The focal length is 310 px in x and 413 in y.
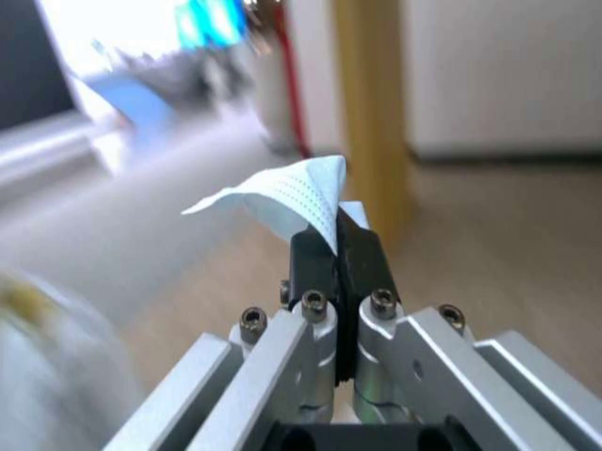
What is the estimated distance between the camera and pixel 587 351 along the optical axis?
0.48m

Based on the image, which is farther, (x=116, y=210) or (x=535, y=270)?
(x=116, y=210)

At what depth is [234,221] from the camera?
1283mm

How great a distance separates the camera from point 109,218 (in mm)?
1818

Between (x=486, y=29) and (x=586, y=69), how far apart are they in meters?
0.28

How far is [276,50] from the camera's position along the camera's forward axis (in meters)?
1.60

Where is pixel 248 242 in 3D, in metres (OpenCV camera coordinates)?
(-0.194, 0.044, 1.097)

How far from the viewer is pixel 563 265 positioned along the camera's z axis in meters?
0.64

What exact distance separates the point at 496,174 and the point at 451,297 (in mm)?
565

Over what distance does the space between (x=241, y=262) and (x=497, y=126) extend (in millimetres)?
927

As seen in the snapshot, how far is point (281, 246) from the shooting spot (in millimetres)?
1015

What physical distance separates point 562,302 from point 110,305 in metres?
1.23

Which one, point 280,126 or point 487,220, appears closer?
point 487,220

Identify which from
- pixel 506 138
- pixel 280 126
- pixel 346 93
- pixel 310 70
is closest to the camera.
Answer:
pixel 346 93

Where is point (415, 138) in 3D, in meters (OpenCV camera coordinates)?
(0.448, -0.259, 1.176)

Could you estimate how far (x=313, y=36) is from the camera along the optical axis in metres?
1.28

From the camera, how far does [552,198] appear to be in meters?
0.83

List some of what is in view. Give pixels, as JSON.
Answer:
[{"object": "white paper tissue", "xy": [295, 197]}]
